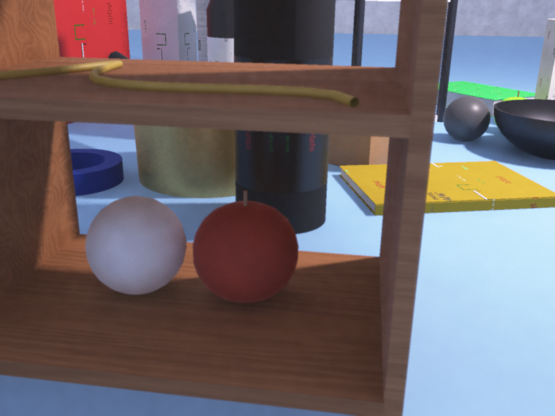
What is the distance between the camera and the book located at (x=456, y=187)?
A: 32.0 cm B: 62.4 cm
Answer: B: 62.4 cm
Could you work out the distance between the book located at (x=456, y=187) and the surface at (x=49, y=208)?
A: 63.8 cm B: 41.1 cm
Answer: B: 41.1 cm
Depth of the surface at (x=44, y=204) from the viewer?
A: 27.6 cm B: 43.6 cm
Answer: B: 43.6 cm
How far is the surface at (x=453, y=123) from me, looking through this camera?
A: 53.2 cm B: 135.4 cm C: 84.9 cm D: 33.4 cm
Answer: C: 84.9 cm
